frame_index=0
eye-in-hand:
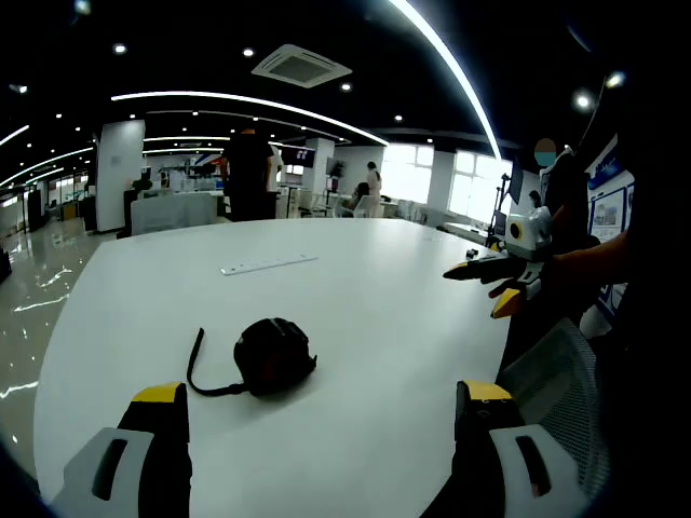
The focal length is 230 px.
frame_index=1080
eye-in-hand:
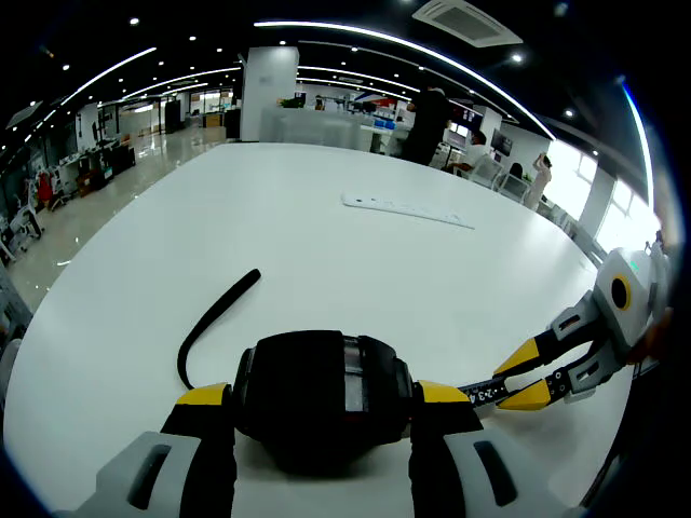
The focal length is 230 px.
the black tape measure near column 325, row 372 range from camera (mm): 71
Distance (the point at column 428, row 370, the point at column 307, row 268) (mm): 156
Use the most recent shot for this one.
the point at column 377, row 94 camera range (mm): 4705
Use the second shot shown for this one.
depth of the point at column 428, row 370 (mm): 166
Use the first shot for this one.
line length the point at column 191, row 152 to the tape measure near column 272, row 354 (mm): 7285
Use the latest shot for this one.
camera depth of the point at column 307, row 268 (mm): 242
